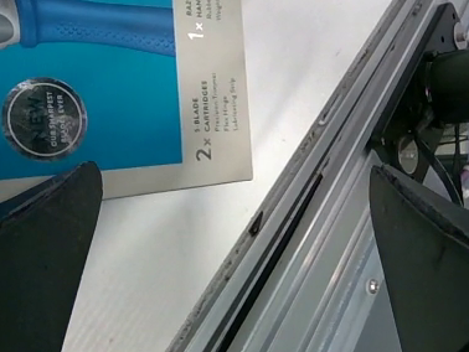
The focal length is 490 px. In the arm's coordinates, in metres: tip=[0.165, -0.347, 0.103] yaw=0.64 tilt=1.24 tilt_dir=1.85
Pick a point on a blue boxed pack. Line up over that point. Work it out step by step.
Blue boxed pack: at (30, 44)
Going straight down, the gripper lands at: (145, 180)
Error right in the picture: about -0.048 m
Error up in the picture: about 0.042 m
Picture right, in the arm's axes = (cos(yaw), sin(yaw)) = (cos(0.64), sin(0.64)) = (0.802, 0.597)
Picture up, in the arm's axes = (-sin(yaw), cos(yaw)) = (-0.597, 0.802)
Move = error right * picture right + error up * picture up = -0.048 * (0.802, 0.597) + 0.042 * (-0.597, 0.802) = (-0.064, 0.005) m
Target = tip + move = (0.165, -0.347) + (-0.064, 0.005) = (0.101, -0.342) m
Length of the move = sqrt((-0.064)^2 + 0.005^2) = 0.064 m
Lined up already (within 0.02 m)? 0.064 >= 0.02, so no
